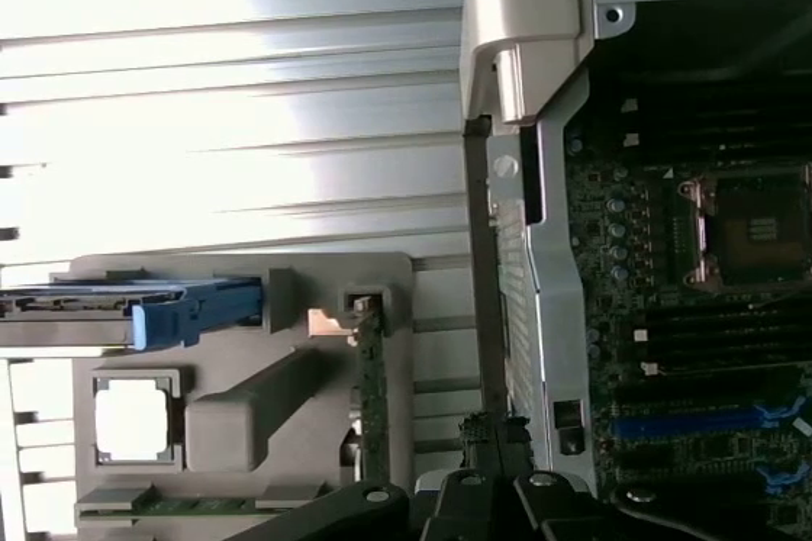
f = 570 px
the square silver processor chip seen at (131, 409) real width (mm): 44
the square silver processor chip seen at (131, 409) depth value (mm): 350
